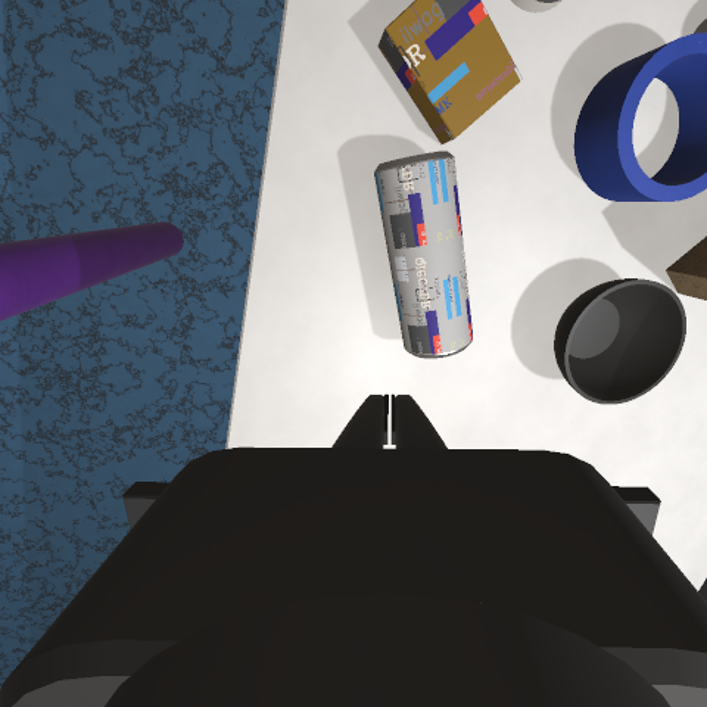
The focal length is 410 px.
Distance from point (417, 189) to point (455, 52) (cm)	8cm
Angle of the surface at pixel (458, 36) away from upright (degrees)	90 deg
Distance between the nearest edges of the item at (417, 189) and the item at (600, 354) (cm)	7cm
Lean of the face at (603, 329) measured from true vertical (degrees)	90 deg
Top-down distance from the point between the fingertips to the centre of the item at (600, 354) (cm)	21cm
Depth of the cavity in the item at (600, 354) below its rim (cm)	4cm
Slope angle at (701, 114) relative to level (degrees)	90 deg
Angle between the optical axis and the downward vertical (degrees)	21 deg
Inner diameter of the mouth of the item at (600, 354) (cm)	10cm
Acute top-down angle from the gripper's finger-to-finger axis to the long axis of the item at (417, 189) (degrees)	80 deg
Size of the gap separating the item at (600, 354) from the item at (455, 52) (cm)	15cm
